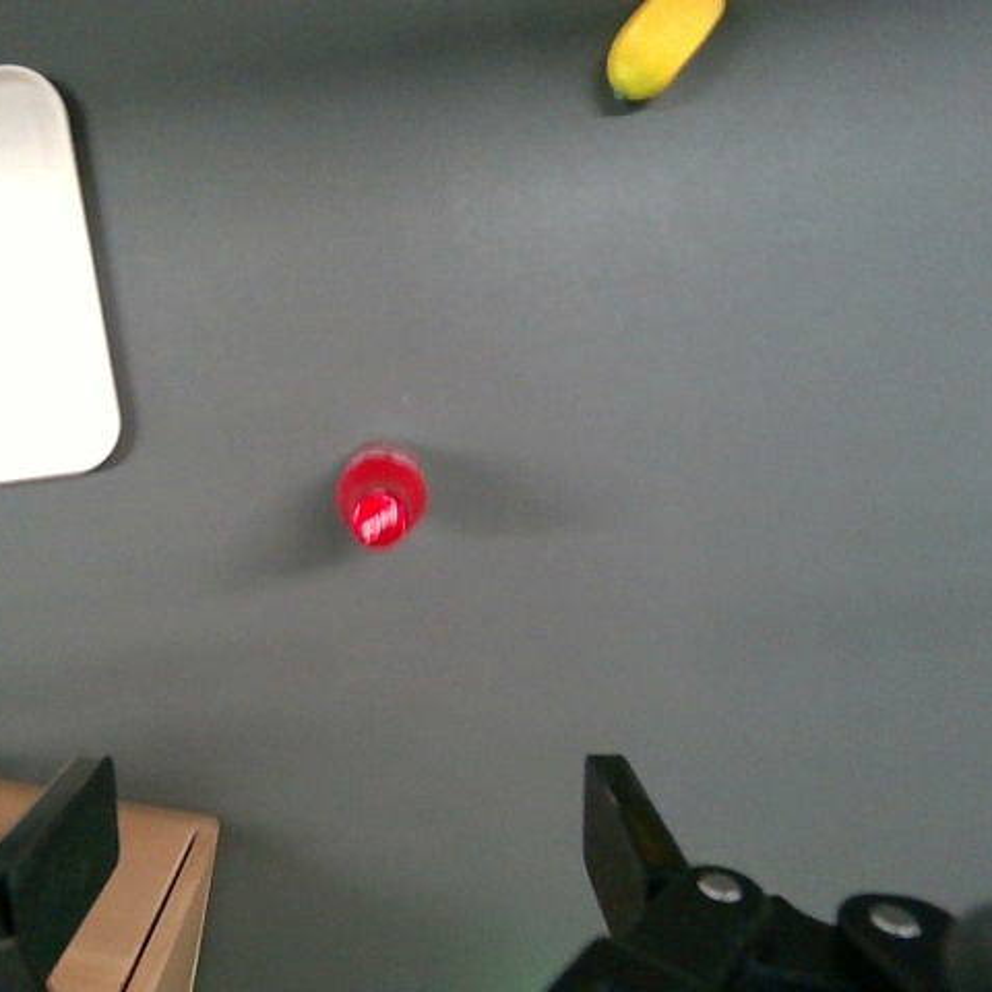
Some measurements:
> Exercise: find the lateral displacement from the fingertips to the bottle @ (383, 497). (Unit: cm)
0.4 cm to the right, approximately.
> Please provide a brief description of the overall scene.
A plain grey surface is seen from above, with an upright red bottle standing near the middle. A white, rounded-corner tray-like object lies at the left edge, a yellow, elongated object is partly visible at the top, and a brown, box-like object sits in the lower left corner. Dark gripper fingers extend into view from the bottom.
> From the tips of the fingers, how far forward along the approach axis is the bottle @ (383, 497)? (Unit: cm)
Roughly 22.9 cm ahead of the tips.
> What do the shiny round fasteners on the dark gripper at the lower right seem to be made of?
Metal.
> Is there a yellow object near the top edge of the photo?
Yes, there is.
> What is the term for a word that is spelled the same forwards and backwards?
Such a word is called a palindrome.
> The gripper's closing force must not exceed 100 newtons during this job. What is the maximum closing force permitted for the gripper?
The maximum permitted closing force is 100 newtons.
